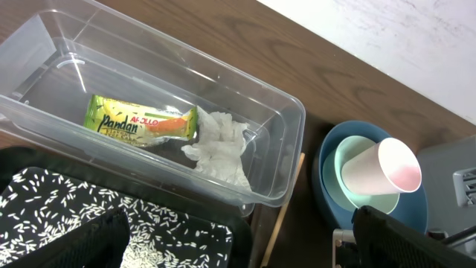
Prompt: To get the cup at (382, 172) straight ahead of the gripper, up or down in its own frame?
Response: Down

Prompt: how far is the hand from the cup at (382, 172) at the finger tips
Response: 279 millimetres

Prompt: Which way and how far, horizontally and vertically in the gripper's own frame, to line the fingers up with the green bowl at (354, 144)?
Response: Right: 175 millimetres and down: 104 millimetres

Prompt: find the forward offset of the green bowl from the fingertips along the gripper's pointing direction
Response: 254 millimetres

